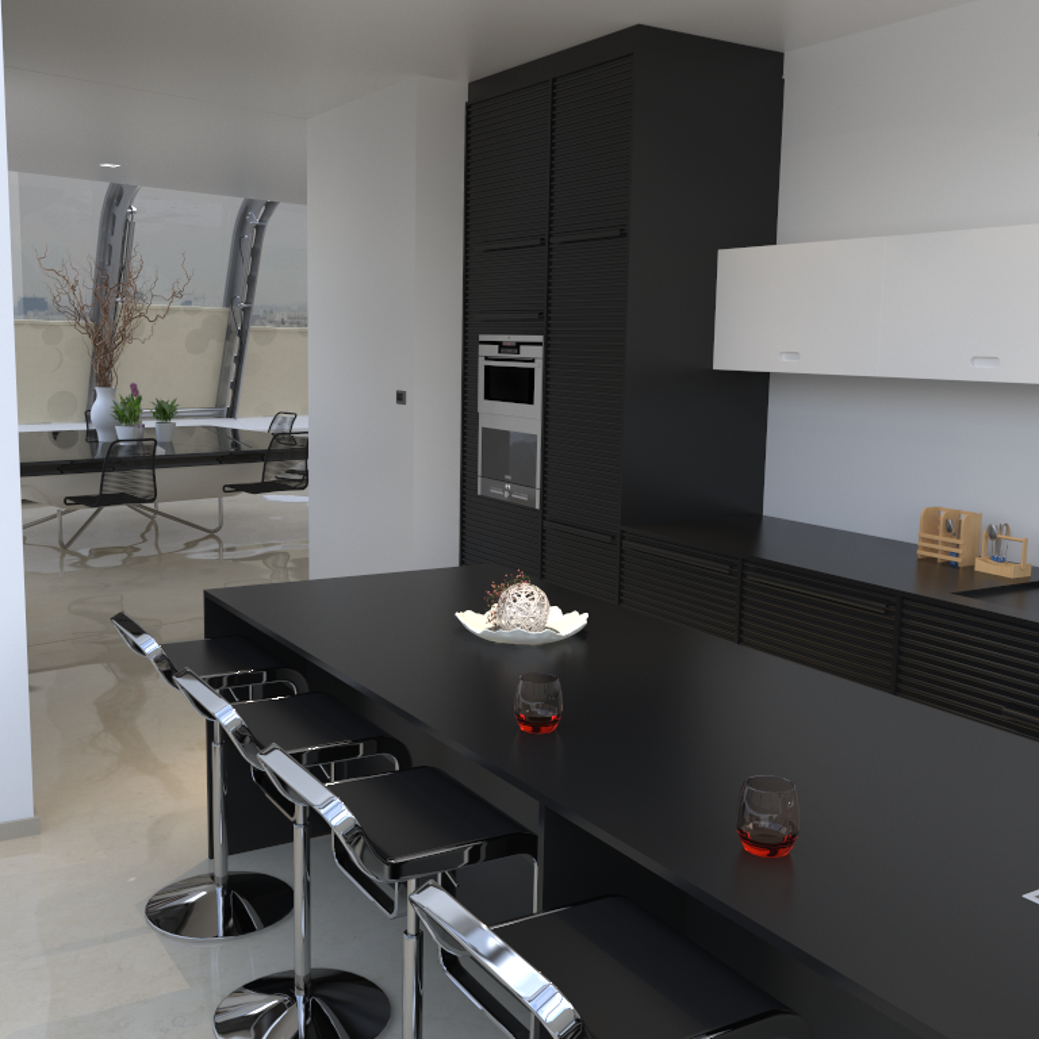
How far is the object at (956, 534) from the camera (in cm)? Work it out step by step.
Edge pixels: (962, 517), (952, 555)
True size ≈ 14.3 cm
Size in pixels = √((962 − 952)² + (555 − 517)²) = 39 px
Focal length ≈ 1200 px
Depth = focal length × true size / size in pixels = 1200 × 14.3 / 39 = 440.0 cm
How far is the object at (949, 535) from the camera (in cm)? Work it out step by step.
Edge pixels: (947, 518), (951, 556)
True size ≈ 13.9 cm
Size in pixels = √((951 − 947)² + (556 − 518)²) = 38 px
Depth = focal length × true size / size in pixels = 1200 × 13.9 / 38 = 438.9 cm
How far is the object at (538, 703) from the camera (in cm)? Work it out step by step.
Edge pixels: (538, 673), (538, 733)
True size ≈ 12.1 cm
Size in pixels = 733 − 673 = 60 px
Depth = focal length × true size / size in pixels = 1200 × 12.1 / 60 = 242.0 cm
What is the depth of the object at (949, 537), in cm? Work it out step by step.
Edge pixels: (918, 537), (981, 537)
True size ≈ 23.1 cm
Size in pixels = 981 − 918 = 63 px
Depth = focal length × true size / size in pixels = 1200 × 23.1 / 63 = 440.0 cm
